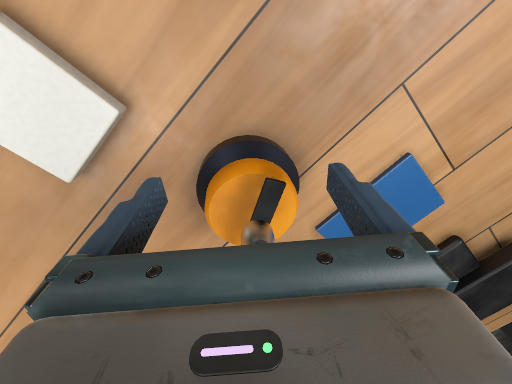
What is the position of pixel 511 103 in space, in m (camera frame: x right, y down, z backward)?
(0.277, -0.096, -0.259)

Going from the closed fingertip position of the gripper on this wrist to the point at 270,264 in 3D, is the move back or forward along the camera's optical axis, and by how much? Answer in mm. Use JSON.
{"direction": "back", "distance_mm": 94}

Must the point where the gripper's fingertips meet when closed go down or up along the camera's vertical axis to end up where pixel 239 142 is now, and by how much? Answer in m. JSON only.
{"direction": "up", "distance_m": 0.041}

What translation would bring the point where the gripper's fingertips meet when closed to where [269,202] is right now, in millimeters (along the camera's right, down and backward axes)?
(17, 14, -17)

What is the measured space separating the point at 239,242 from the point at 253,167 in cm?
7.8

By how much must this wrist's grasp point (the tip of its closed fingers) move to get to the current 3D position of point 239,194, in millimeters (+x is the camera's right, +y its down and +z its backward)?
(-7, 8, -43)

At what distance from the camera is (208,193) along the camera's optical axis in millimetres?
208

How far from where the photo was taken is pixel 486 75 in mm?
241

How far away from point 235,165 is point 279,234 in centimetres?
8.1

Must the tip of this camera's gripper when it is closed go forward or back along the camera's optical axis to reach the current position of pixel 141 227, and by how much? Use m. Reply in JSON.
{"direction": "back", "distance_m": 0.038}

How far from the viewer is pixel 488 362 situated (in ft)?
0.15

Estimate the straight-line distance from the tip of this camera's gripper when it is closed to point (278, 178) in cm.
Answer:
4.8

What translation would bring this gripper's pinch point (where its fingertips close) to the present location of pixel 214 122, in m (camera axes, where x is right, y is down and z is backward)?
(-0.034, -0.062, -0.069)

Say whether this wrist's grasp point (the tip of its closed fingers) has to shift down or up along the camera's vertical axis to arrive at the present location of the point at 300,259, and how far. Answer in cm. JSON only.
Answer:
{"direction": "down", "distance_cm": 2.6}

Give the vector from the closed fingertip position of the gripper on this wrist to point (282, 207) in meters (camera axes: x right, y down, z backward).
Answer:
(0.031, 0.020, -0.055)

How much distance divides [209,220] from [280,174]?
0.250 feet

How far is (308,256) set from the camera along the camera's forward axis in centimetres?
7.1

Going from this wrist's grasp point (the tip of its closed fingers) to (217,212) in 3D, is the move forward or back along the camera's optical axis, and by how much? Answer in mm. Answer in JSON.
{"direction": "forward", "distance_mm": 49}

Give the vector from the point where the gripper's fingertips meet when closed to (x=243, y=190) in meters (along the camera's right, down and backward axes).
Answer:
(-0.004, 0.005, -0.041)

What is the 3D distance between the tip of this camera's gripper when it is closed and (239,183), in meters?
0.04
